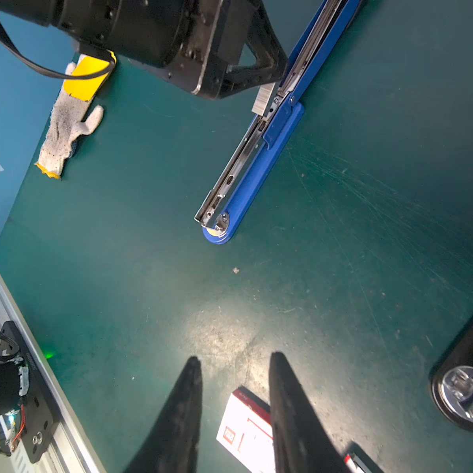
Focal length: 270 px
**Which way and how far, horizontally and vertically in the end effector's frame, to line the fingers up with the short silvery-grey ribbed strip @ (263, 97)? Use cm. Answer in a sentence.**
Aligning the claw with the short silvery-grey ribbed strip @ (263, 97) in the gripper's own frame takes 3.1 cm to the right and 7.0 cm up.

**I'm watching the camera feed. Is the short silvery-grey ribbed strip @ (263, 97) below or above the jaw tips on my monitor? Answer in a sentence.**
In the camera image, the short silvery-grey ribbed strip @ (263, 97) is above the jaw tips.

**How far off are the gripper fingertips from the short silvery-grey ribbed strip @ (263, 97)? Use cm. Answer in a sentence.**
The distance separating the short silvery-grey ribbed strip @ (263, 97) from the fingertips is 19.8 cm.

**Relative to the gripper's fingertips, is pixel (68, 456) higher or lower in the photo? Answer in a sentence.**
Pixel (68, 456) is lower in the photo.

